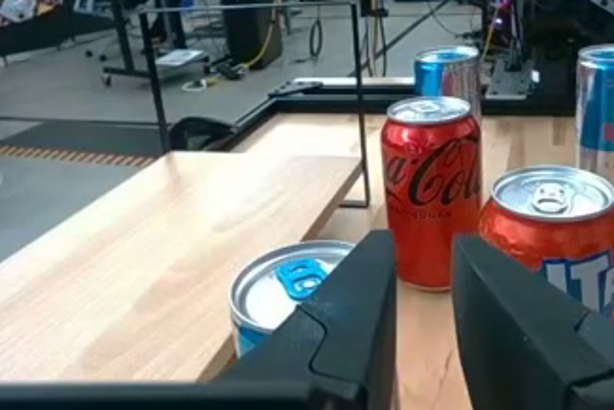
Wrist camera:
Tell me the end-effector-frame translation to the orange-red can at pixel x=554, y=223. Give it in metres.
right: 0.067 metres, down: 0.060 metres and forward: 0.132 metres
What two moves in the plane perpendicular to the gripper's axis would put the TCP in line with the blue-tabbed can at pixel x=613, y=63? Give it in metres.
right: 0.161 metres and down: 0.033 metres
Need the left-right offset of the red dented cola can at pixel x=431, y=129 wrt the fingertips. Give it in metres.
right: 0.028 metres
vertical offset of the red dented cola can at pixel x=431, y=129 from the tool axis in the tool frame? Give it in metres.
down: 0.061 metres
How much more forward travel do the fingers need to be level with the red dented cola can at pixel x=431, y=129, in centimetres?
26.3 centimetres
